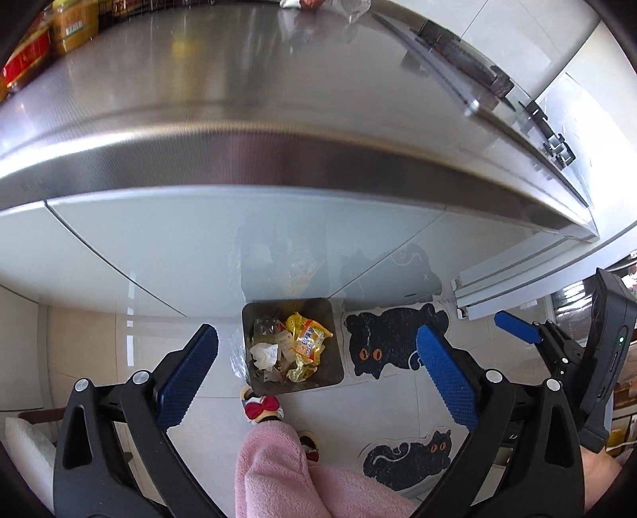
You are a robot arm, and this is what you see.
Depth-wise, the square metal trash bin @ (332, 350) or the point at (182, 203): which comes first?
Answer:
point at (182, 203)
Could you estimate how far the brushed stainless-steel countertop @ (247, 103) is from the camera? Answer in centimeters. Number only.
Answer:
9.0
For this image, is the point at (253, 361) less than 40 cm away from the camera? Yes or no?
Answer:
No.
Now determine: the yellow-and-orange snack wrapper @ (310, 340) or the point at (459, 125), which is farther from the camera?
Answer:
yellow-and-orange snack wrapper @ (310, 340)
Does the crumpled white tissue @ (265, 354) appear closer to the camera than the point at (391, 187) in this picture? Yes or no?
Answer:
No.
How much is the distance from the brushed stainless-steel countertop @ (247, 103) to the yellow-and-orange snack wrapper @ (310, 340)? Answer in centimeters. Number only.
Answer:
50.1
Find the depth of the point at (331, 140). Answer in centimeters. Number only.
Answer:
9.6
